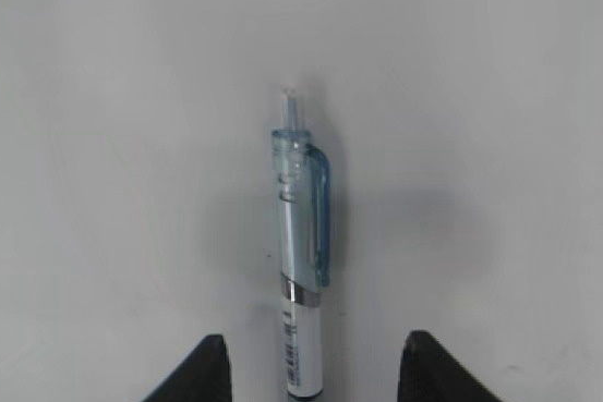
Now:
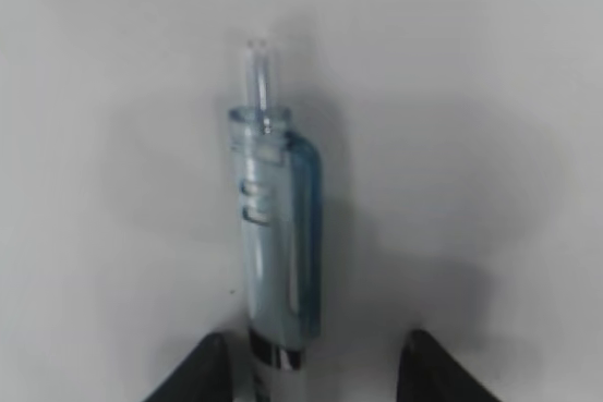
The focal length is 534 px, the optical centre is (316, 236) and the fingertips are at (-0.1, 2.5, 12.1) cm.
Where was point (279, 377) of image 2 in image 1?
[301, 311]
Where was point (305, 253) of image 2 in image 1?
[319, 224]
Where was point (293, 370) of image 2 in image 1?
[311, 307]
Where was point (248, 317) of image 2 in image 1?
[280, 267]
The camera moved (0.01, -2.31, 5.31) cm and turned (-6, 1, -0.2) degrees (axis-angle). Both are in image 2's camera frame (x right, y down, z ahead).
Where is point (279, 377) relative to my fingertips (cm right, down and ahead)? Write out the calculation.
In image 1: (301, 311)
Lens distortion: small
Without the rotation = (301, 311) rotated by (6, -1, 0.2) degrees = (292, 255)
Parallax in y = 255 - 377 = -122 px
Pixels from centre = 255 - 236 = 19 px
Depth = (focal length * move down - pixels from centre * move ahead) / parallax = (534 * (-2.31) - 19 * 5.31) / (-122) = (-1233.54 - 100.89) / (-122) = -1334.43 / (-122) = 10.9 cm
Right of the camera = (x - centre x) * depth / focal length = (279 - 316) * 10.9 / 534 = -0.8 cm
Down from the camera = (y - centre y) * depth / focal length = (377 - 236) * 10.9 / 534 = 2.9 cm
Offset = (right, down, depth) - fingertips = (-0.8, 2.9, 10.9) - (-0.1, 2.5, 12.1) = (-0.7, 0.4, -1.2) cm
Would closing now pinch that exact spot? yes
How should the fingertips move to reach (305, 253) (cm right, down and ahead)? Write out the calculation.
In image 1: (319, 224)
Lens distortion: small
Without the rotation = (319, 224) rotated by (6, -1, 0.2) degrees = (310, 168)
Parallax in y = 168 - 253 = -85 px
Pixels from centre = 168 - 236 = -68 px
Depth = (focal length * move down - pixels from centre * move ahead) / parallax = (534 * (-2.31) - (-68) * 5.31) / (-85) = (-1233.54 - (-361.08)) / (-85) = -872.46 / (-85) = 10.3 cm
Right of the camera = (x - centre x) * depth / focal length = (305 - 316) * 10.3 / 534 = -0.2 cm
Down from the camera = (y - centre y) * depth / focal length = (253 - 236) * 10.3 / 534 = 0.3 cm
Offset = (right, down, depth) - fingertips = (-0.2, 0.3, 10.3) - (-0.1, 2.5, 12.1) = (-0.1, -2.2, -1.8) cm
Would closing now pinch that exact spot? no
